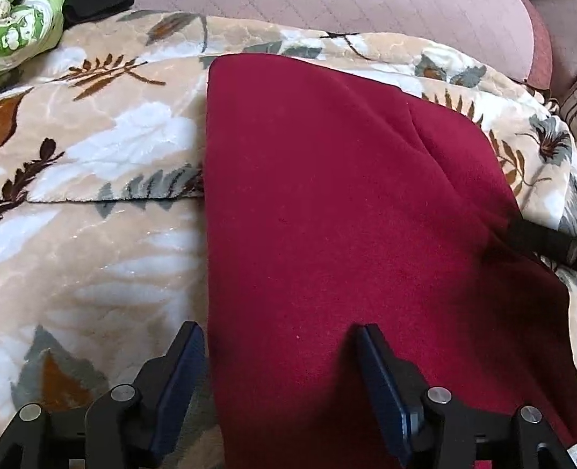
Of pixel x=426, y=397 and pixel x=292, y=164, which lies nearer to the camera?

Pixel x=426, y=397

For this image, determine the depth of the dark red folded garment seen at x=337, y=245.

Approx. 136 mm

Depth to pixel x=267, y=4, please.

Approx. 335 mm

